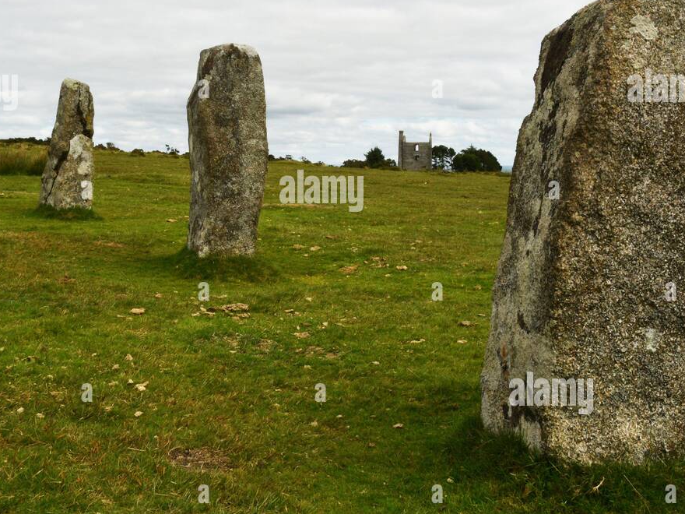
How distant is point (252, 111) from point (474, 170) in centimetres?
6216

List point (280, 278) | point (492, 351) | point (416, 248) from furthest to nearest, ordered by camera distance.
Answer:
point (416, 248) → point (280, 278) → point (492, 351)

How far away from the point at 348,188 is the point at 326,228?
15245 millimetres

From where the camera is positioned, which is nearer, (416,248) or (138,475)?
(138,475)

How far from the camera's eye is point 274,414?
8.67m

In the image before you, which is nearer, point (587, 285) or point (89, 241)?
point (587, 285)

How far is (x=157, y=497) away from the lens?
21.1 feet

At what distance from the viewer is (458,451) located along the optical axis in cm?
739

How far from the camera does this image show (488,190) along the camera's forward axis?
1726 inches

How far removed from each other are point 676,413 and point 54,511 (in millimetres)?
5513

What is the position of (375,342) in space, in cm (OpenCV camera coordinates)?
(53, 137, 1164)

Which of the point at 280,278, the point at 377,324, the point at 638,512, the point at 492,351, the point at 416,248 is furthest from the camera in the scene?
the point at 416,248

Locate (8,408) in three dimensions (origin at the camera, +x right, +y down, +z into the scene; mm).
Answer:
(-3748, 1696, 7985)

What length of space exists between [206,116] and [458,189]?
96.1ft

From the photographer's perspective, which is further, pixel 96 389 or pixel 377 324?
pixel 377 324

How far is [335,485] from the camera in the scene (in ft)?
22.9

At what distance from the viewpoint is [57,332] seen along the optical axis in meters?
10.9

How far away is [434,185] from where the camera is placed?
149 feet

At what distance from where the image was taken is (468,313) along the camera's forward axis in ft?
44.5

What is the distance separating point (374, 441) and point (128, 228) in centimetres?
1464

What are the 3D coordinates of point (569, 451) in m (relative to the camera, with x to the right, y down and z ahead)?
(2.00, 1.71, 6.47)

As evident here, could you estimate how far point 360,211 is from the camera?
93.7ft

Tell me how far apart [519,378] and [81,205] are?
18.4 meters
